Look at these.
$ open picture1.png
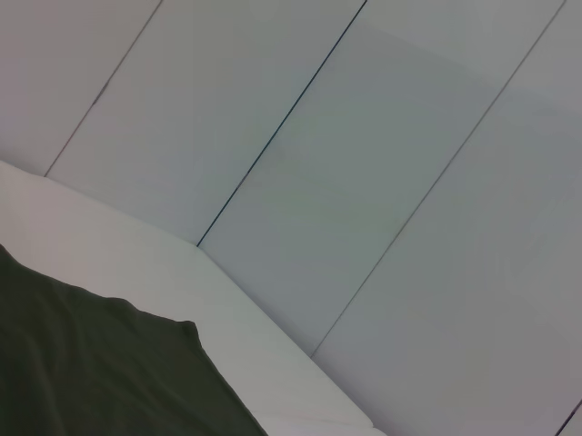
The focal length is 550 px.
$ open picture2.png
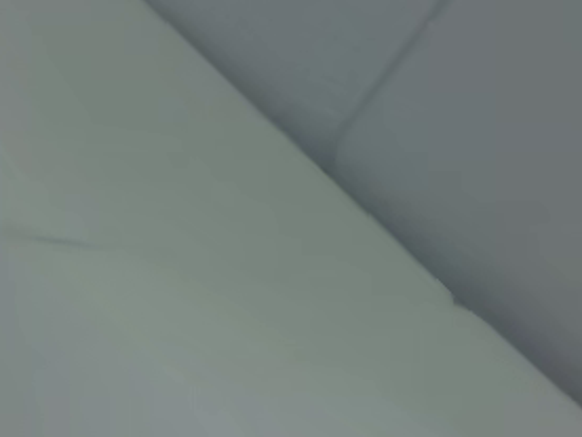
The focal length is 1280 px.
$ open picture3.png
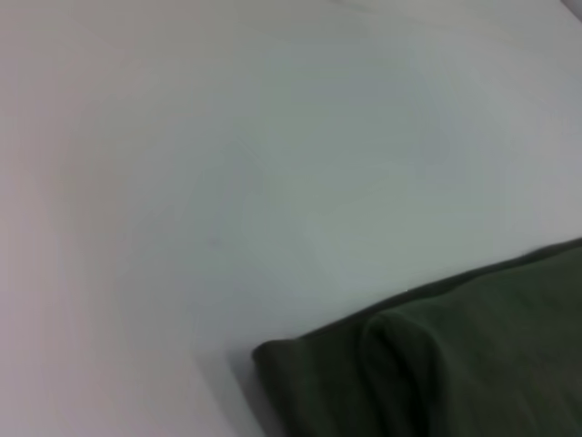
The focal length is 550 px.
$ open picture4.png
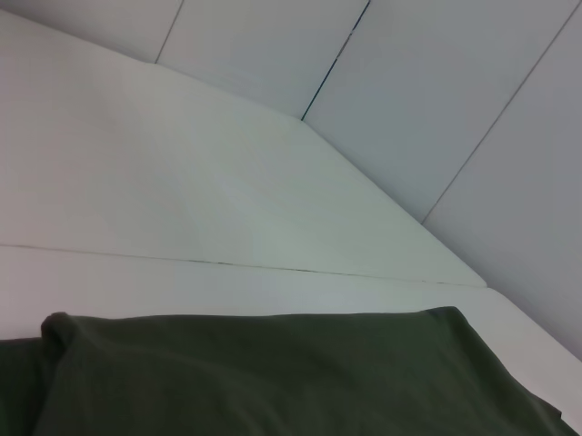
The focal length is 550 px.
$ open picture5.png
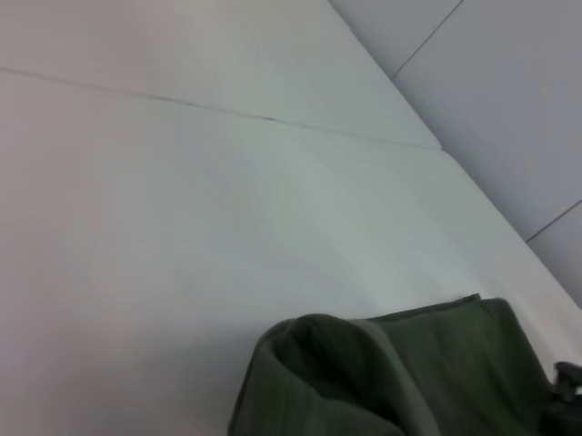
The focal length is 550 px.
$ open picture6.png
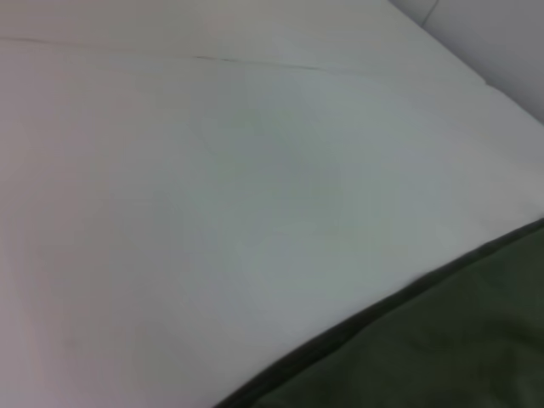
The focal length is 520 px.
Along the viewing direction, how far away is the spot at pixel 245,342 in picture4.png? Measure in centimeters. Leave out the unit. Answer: 41.8
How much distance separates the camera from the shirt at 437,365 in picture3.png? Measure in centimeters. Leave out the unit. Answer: 21.1
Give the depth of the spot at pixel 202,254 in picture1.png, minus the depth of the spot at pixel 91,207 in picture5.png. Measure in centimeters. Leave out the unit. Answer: 88.7
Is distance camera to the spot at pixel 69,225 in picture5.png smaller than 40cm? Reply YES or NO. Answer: YES.
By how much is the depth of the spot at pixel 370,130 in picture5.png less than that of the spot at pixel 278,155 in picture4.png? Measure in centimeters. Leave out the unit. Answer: 14.0
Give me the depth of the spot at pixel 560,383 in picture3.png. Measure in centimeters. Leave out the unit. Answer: 25.8
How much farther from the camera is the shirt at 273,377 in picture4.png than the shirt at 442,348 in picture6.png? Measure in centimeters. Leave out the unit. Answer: 11.3
